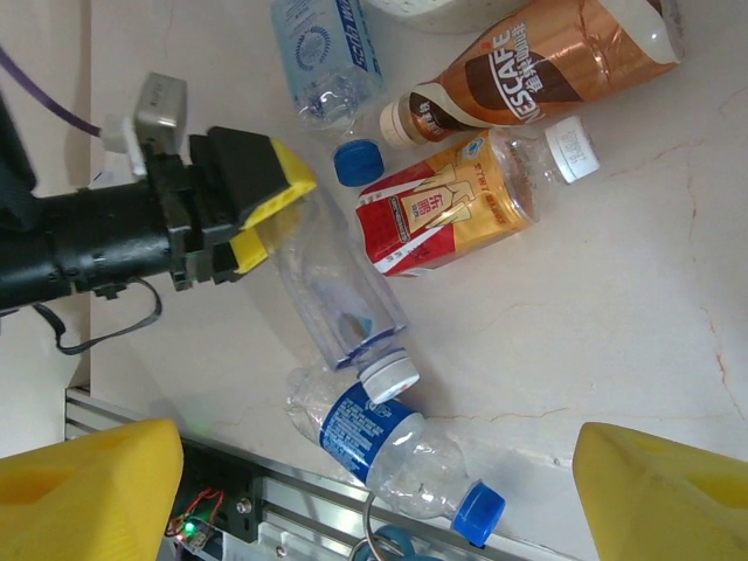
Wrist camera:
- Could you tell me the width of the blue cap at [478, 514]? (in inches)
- 0.8 in
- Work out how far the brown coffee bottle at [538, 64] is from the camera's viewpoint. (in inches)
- 8.5 in
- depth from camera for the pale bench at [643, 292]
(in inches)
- 9.4 in
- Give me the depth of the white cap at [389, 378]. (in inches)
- 10.6 in
